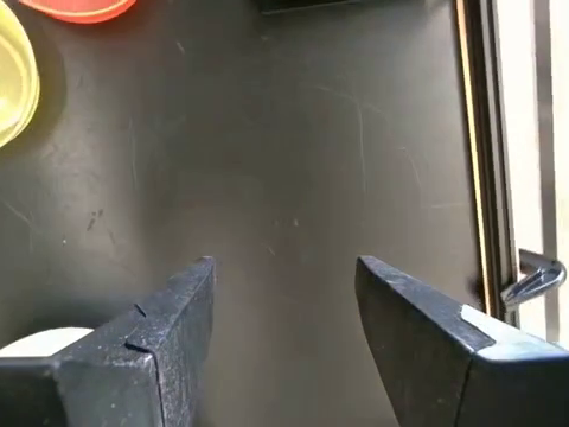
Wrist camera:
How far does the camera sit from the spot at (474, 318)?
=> roughly 73 millimetres
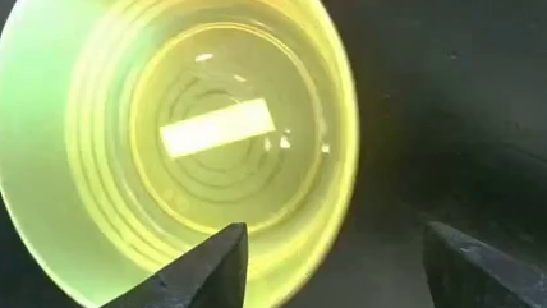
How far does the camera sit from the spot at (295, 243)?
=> roughly 143 millimetres
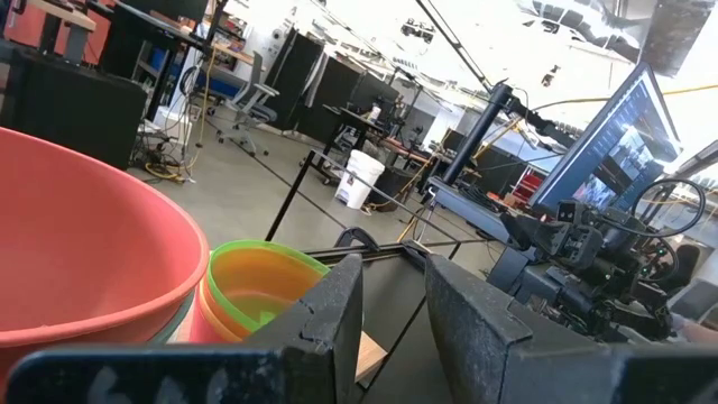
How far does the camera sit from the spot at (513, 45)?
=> roughly 4628 millimetres
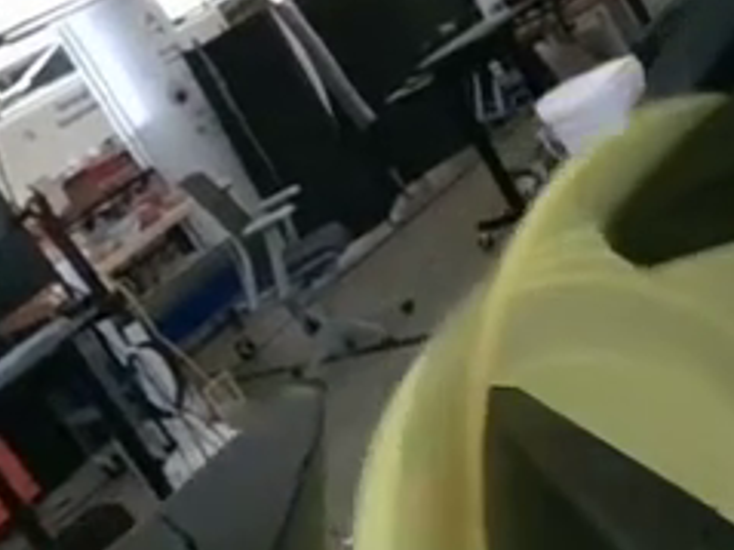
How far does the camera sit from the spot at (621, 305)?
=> roughly 134 millimetres
